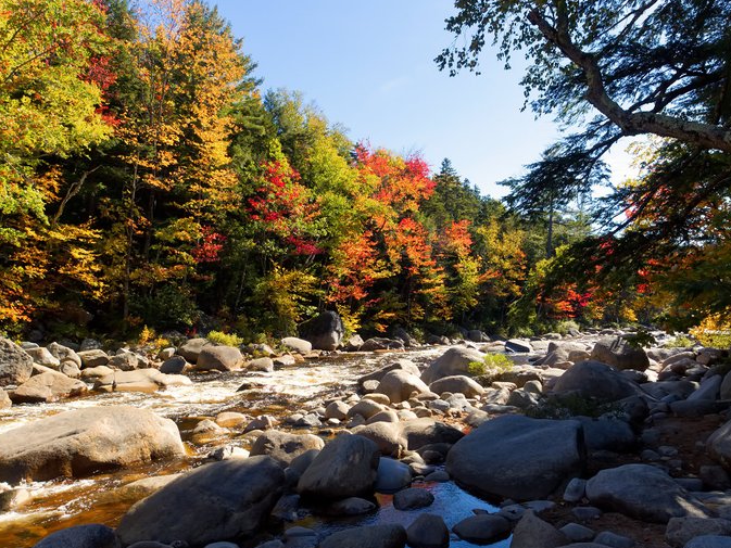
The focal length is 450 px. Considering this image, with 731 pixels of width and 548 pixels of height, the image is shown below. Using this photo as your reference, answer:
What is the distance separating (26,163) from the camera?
12.6 m

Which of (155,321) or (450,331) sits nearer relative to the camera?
(155,321)

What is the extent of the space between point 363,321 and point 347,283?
2.72 metres

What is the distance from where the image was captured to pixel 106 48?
1093cm

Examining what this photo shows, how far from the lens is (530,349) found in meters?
20.5

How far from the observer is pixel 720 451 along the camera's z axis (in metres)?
4.74

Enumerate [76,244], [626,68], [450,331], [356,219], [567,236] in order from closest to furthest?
[626,68] < [567,236] < [76,244] < [356,219] < [450,331]

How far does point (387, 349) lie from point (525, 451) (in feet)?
56.2

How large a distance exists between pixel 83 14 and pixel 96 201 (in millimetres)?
10699

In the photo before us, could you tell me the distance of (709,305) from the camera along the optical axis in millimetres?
3534

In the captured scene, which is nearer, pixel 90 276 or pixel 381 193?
pixel 90 276

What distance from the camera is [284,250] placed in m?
19.9

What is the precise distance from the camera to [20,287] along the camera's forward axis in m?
13.8

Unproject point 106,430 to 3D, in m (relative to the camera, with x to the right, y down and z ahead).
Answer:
(-3.32, 2.01, 5.82)

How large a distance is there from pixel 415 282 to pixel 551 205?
2025cm

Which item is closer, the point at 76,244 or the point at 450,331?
the point at 76,244

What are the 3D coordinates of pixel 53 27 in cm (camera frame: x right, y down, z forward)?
(-617, -488, 922)

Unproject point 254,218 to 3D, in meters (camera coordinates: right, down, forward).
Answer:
(-4.63, -2.31, 19.14)

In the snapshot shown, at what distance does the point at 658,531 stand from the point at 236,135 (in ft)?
77.2

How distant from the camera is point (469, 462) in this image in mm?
5260

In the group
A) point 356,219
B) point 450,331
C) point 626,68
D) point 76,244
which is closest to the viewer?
point 626,68

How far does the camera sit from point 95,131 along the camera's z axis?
12.3m

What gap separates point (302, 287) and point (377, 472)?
14.8 m
